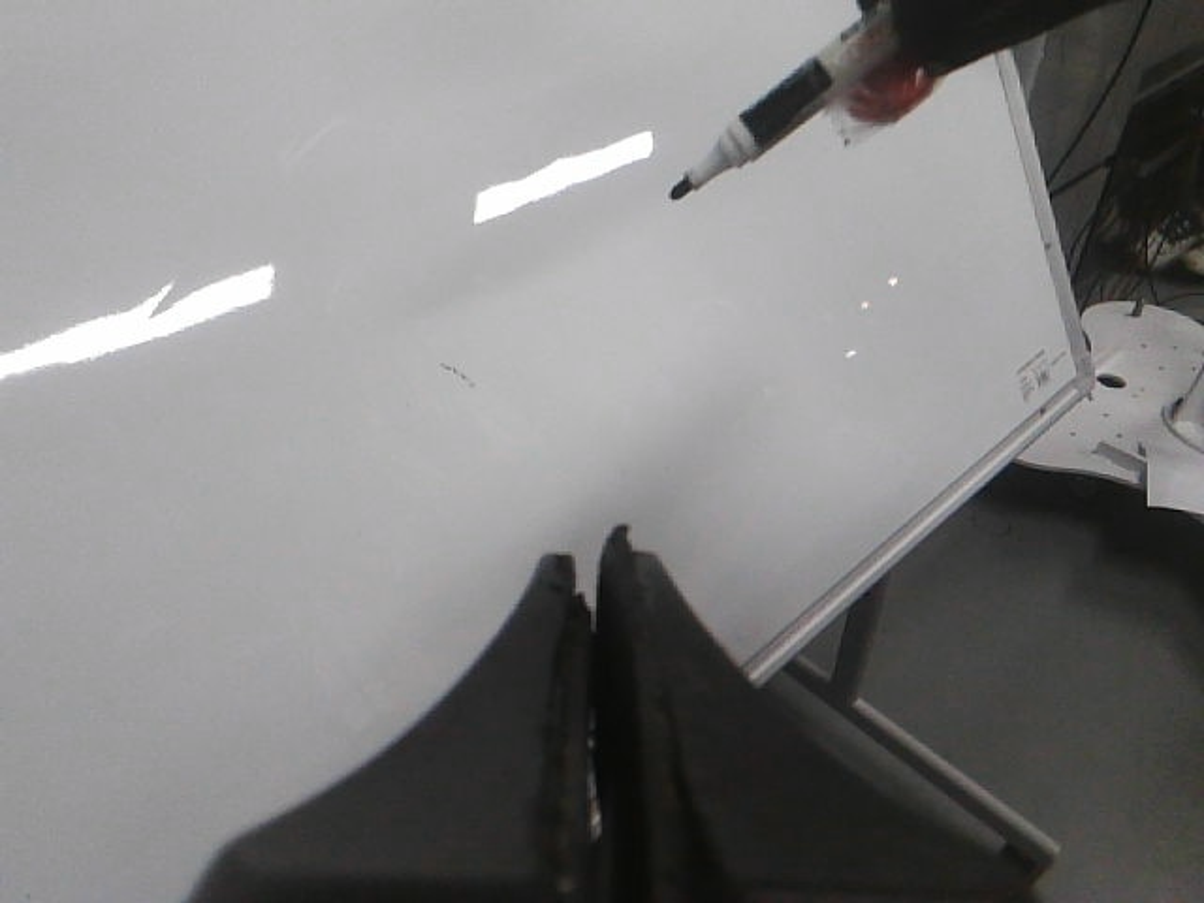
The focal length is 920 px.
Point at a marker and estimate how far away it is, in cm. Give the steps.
Pixel: (862, 46)
Endpoints: (771, 89), (799, 124)
Span in the image = √((799 − 771)² + (124 − 89)²) = 45 px
Real span ≈ 1.4 cm
Depth = focal length × real span / span in the image = 920 × 1.4 / 45 = 28.6 cm
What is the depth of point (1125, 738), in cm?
150.2
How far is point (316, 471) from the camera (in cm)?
38.2
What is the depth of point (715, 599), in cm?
51.1
